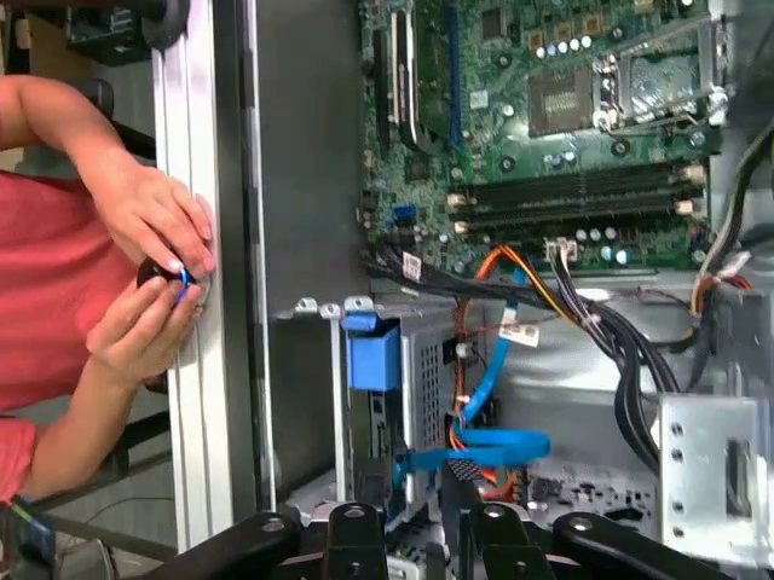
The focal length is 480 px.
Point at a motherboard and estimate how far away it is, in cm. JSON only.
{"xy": [533, 126], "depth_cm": 34.0}
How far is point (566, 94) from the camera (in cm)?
32.9
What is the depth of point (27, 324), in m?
0.645
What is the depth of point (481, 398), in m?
0.311
